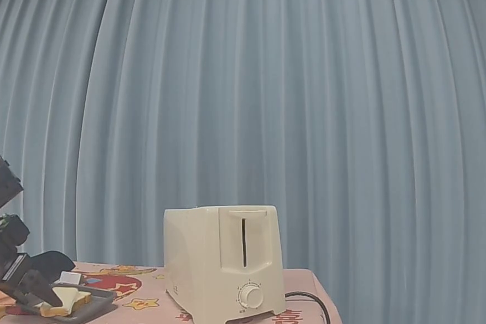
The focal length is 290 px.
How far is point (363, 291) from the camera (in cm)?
121.7
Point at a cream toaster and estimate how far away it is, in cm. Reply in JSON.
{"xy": [221, 251], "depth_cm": 36.3}
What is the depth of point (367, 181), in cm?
124.1
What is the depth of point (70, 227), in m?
1.263
